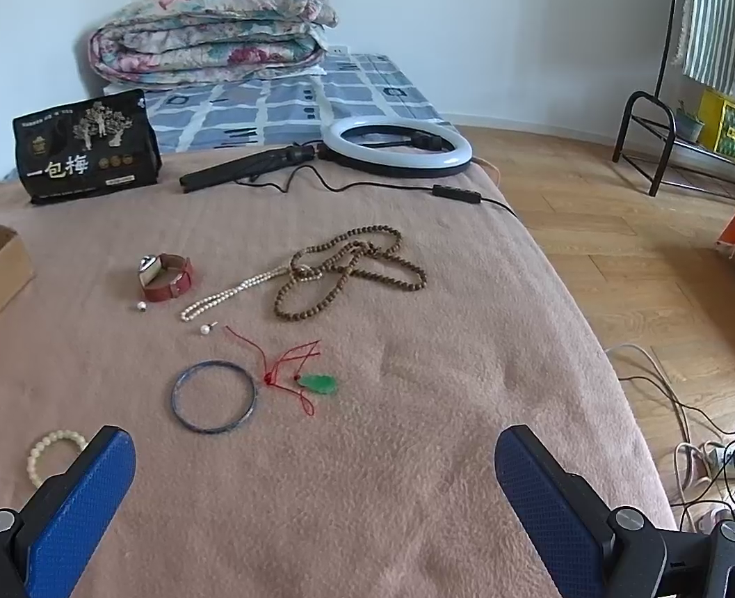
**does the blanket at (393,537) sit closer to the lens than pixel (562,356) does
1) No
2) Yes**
2) Yes

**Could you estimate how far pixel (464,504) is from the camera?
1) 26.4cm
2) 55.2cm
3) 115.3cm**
1) 26.4cm

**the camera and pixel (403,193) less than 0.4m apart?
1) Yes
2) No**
2) No

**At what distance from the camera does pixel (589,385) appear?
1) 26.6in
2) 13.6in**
2) 13.6in

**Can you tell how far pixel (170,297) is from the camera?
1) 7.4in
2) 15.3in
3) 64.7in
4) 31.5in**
2) 15.3in

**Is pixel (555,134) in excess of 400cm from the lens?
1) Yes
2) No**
2) No

